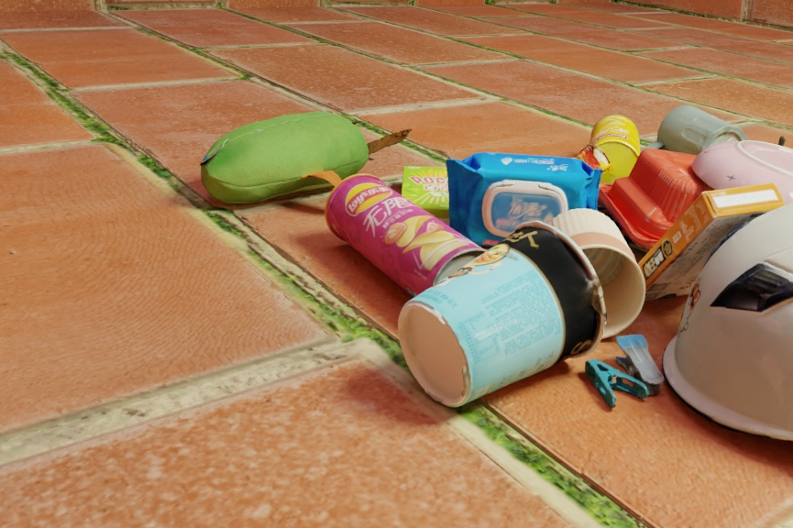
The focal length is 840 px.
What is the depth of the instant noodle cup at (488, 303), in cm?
60.1
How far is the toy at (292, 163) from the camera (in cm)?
97.2
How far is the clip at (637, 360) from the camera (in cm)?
63.1
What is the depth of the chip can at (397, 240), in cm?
75.8
